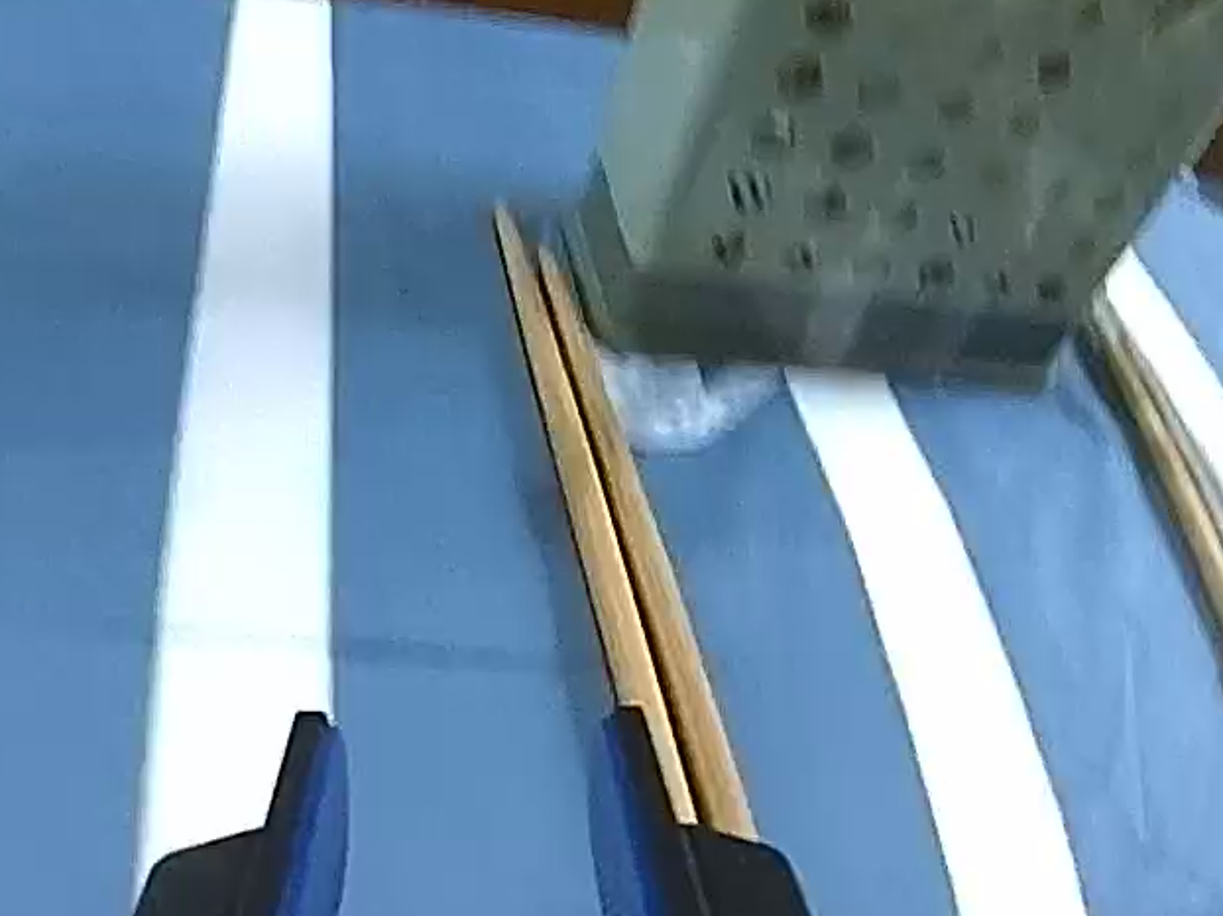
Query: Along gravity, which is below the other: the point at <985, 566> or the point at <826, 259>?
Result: point at <985, 566>
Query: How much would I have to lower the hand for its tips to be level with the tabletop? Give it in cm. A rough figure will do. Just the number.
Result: 5
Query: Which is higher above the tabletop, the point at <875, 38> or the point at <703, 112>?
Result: point at <875, 38>
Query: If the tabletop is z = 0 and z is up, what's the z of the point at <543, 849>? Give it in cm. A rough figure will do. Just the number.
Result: 0
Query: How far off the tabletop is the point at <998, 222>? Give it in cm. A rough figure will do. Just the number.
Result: 5
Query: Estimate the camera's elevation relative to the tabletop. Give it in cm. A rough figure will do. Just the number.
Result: 16
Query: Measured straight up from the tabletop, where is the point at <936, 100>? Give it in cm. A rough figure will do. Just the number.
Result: 7
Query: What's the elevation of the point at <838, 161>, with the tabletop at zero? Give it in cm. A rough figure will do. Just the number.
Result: 5
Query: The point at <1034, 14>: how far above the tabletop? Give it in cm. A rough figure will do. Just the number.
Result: 10
